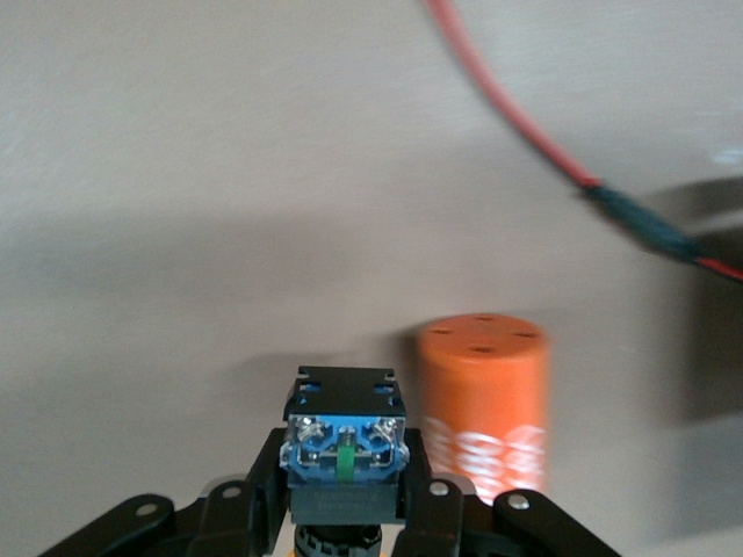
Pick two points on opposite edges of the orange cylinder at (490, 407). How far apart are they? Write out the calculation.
Actual span: about 4.6 cm
Edges: (421, 412), (547, 404)
Apparent span = sqrt((547 - 421)^2 + (412 - 404)^2) = 126 px
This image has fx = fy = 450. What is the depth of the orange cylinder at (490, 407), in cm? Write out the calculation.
Depth = focal length * actual span / apparent span = 450 * 4.6 / 126 = 16.4 cm
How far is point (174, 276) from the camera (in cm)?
16.8
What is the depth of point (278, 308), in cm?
17.7
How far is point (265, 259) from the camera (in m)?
0.171
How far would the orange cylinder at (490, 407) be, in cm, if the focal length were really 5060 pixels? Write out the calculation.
Depth = focal length * actual span / apparent span = 5060 * 4.6 / 126 = 184.7 cm
